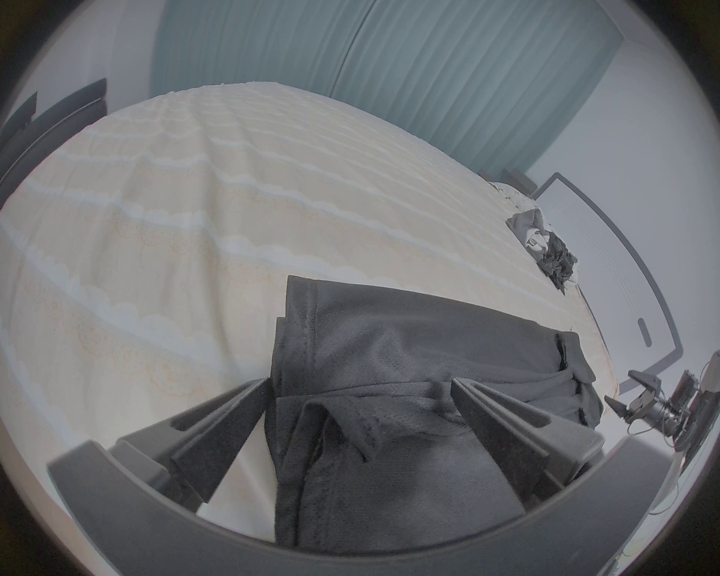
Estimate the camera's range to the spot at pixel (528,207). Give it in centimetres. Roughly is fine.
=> Somewhere near 88 centimetres.
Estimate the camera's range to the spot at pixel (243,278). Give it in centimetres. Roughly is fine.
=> Somewhere near 11 centimetres.
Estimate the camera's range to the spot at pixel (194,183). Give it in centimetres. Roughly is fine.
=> Somewhere near 12 centimetres.
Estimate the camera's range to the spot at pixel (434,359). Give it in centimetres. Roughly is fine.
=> Somewhere near 12 centimetres.
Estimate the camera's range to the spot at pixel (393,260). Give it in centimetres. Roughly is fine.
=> Somewhere near 17 centimetres.
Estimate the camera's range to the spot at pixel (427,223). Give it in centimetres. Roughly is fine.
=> Somewhere near 25 centimetres.
